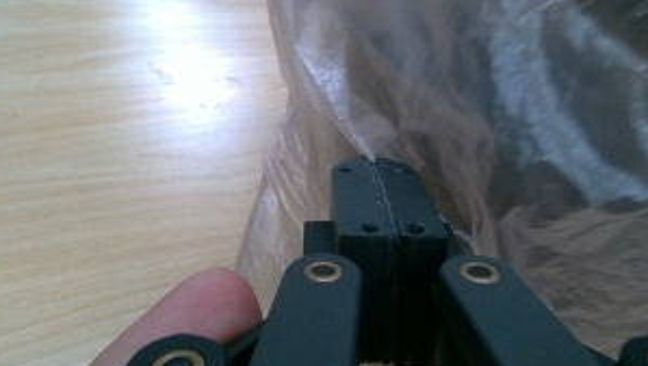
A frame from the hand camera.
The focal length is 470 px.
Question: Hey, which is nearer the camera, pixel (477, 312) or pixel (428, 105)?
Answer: pixel (477, 312)

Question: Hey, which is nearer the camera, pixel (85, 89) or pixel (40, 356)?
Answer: pixel (40, 356)

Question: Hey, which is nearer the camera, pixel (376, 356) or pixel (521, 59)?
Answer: pixel (376, 356)

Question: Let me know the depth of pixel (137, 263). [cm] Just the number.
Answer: 24.2

